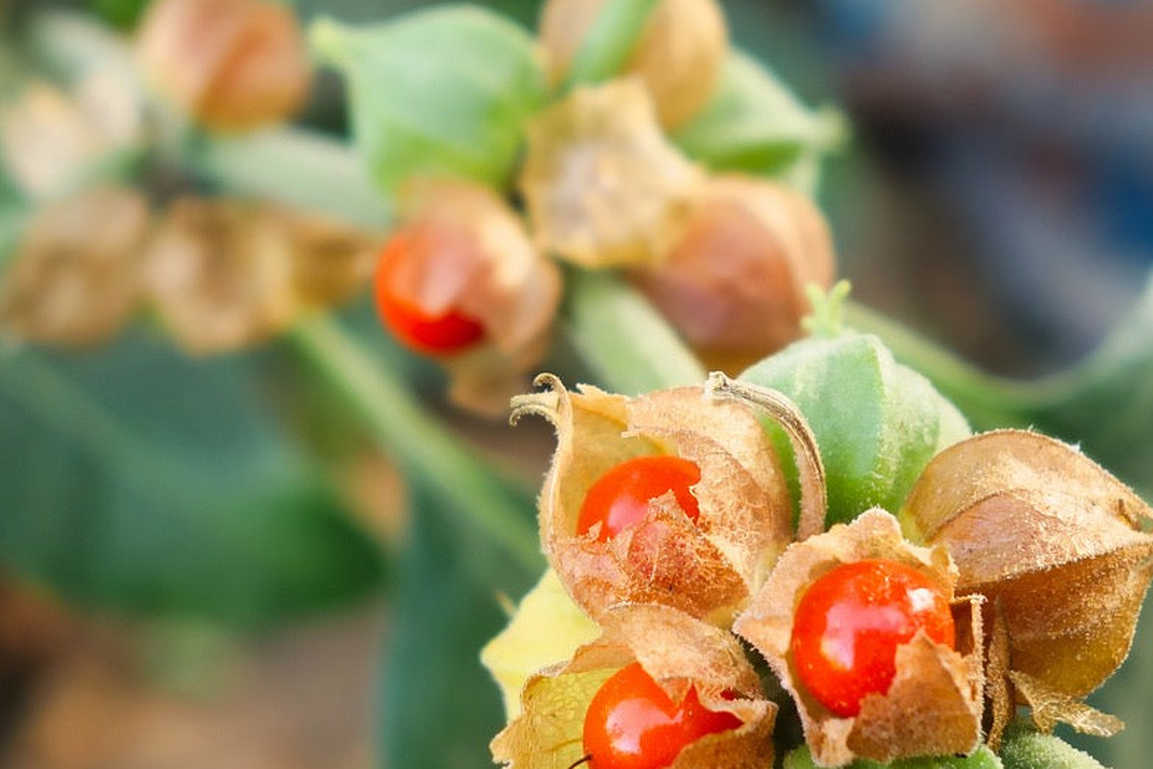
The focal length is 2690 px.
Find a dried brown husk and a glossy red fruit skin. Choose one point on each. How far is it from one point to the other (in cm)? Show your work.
Dried brown husk: at (1049, 560), depth ≈ 9.8 cm
Glossy red fruit skin: at (862, 629), depth ≈ 9.5 cm
Difference across the image ≈ 0.8 cm
Depth difference = 9.8 − 9.5 = 0.3 cm
Total distance = √(difference across the image² + depth difference²) = √(0.8² + 0.3²) = 0.9 cm
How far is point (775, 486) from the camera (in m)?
0.101
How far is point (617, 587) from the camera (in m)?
0.099
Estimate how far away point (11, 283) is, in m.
0.141
